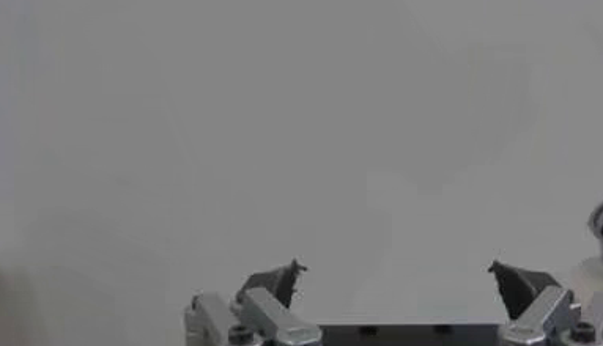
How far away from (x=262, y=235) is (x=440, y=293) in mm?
237

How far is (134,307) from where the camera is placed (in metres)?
0.683

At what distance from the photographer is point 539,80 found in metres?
0.594

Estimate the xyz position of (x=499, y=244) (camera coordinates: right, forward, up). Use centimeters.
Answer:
(25.1, 63.2, -9.1)

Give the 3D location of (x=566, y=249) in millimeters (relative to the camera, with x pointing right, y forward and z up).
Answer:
(338, 627, -98)

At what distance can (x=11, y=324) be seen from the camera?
2.290 ft

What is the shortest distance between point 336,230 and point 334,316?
4.54 inches

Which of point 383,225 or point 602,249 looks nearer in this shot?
point 602,249

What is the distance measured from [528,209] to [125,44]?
526mm

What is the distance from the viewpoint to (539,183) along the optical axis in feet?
2.016

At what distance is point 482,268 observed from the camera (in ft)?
2.100

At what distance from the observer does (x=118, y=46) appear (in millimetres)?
630

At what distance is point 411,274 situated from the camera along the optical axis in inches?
25.53

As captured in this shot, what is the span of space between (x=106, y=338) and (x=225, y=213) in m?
0.224

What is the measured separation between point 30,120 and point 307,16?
0.349m

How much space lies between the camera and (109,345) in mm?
694

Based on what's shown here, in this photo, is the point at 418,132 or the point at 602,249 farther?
the point at 418,132

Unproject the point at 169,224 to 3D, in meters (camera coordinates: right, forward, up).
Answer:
(-0.158, 0.661, -0.062)

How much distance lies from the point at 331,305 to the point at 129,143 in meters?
0.316

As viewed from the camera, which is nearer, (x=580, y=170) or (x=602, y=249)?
(x=602, y=249)

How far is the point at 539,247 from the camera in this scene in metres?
0.629
